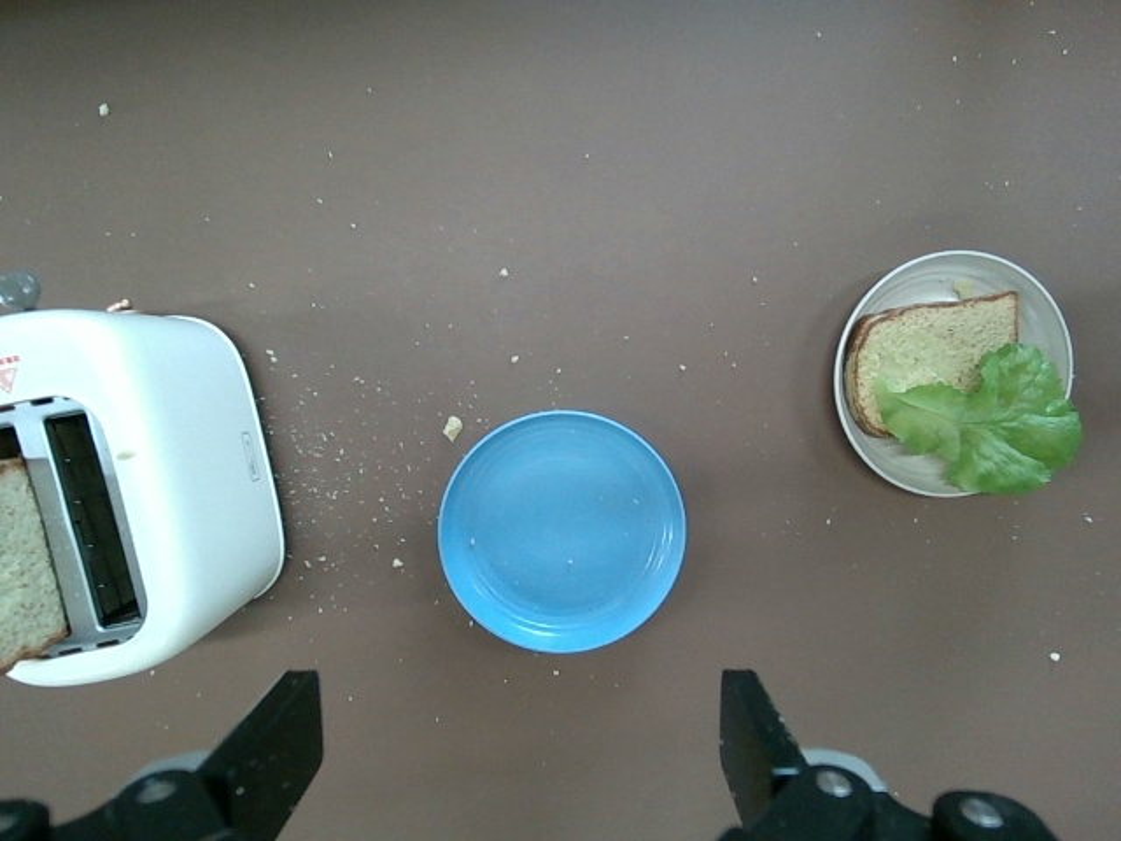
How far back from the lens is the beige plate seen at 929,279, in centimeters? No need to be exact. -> 55 cm.
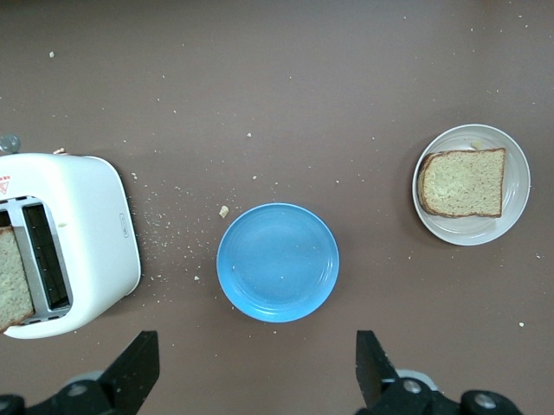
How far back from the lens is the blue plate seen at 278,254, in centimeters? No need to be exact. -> 56 cm.
